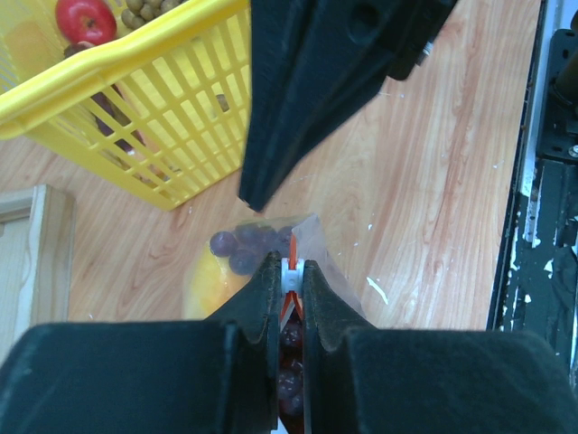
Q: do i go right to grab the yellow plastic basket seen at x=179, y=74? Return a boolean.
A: false
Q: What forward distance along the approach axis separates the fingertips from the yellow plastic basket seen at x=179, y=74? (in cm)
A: 16.9cm
